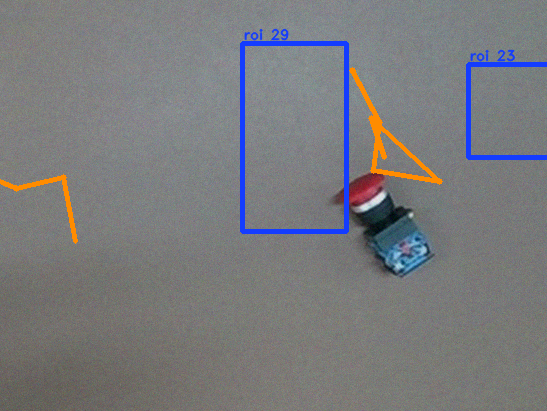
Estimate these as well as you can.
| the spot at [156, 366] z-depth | 610 mm |
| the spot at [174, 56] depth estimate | 596 mm |
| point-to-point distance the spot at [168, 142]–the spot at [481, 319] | 291 mm |
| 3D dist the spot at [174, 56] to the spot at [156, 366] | 249 mm |
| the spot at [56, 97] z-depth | 584 mm |
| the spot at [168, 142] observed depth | 599 mm |
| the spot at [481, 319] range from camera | 649 mm |
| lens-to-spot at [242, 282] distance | 616 mm |
